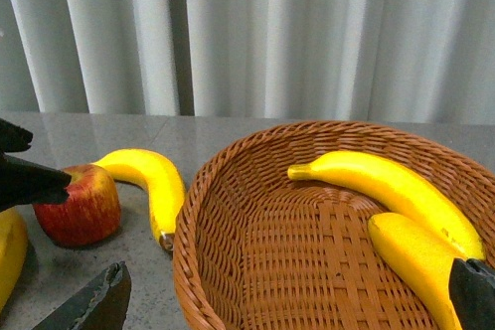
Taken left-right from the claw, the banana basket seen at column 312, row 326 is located 3.6cm right.
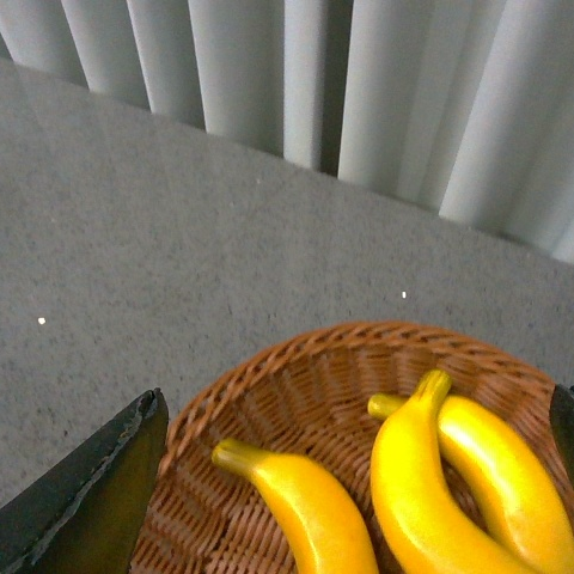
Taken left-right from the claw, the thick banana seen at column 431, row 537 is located 4.9cm right.
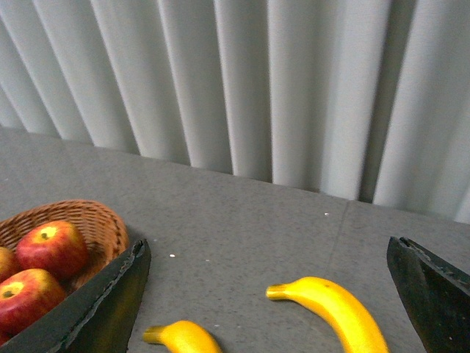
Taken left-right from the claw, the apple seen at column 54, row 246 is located 22.7cm left.
